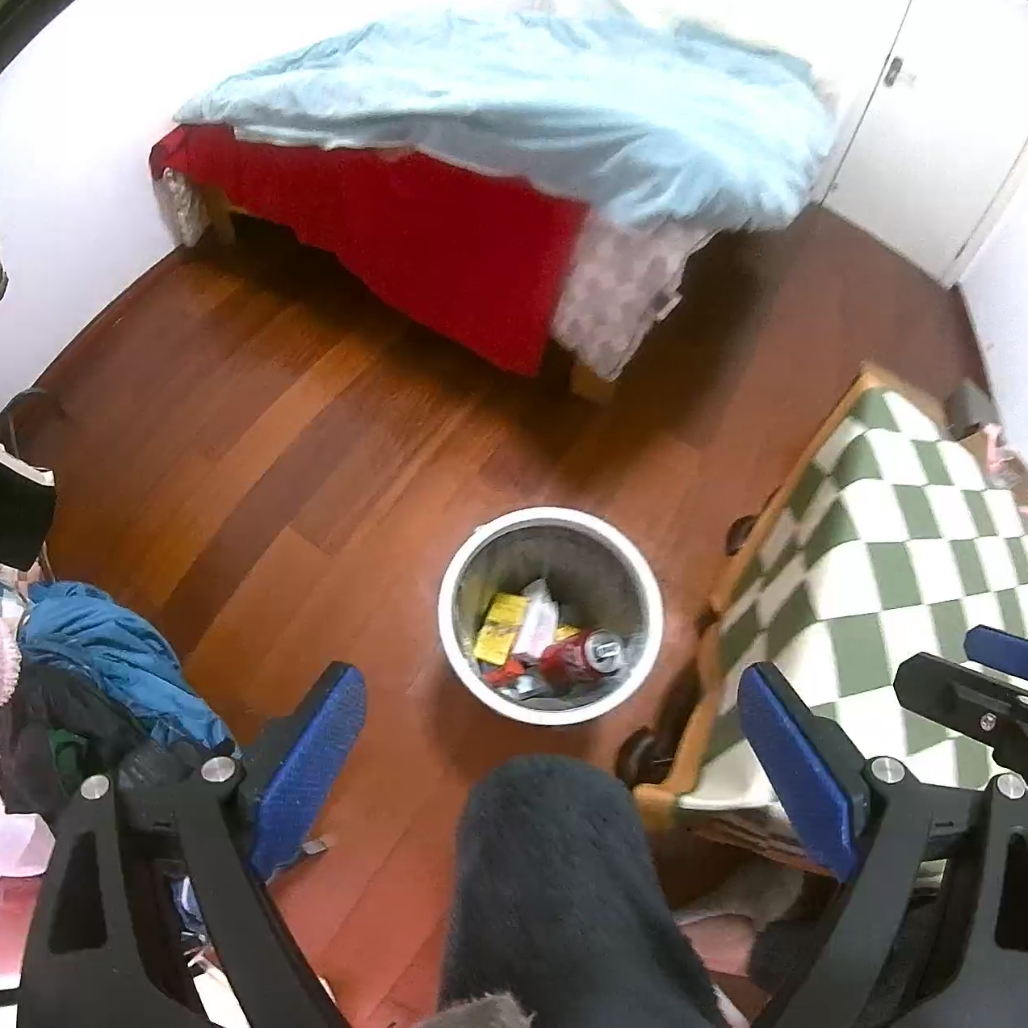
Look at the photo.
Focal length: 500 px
1. Can the hand, opened 200 millimetres, get around the round white-rimmed trash bin? Answer yes or no.
no
2. Would you say the red soda can or the yellow packet is farther from the camera?
yellow packet
3. what is distance of the light blue duvet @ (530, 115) to the camera
I need it in mm. No need to be exact. Just the number.
503
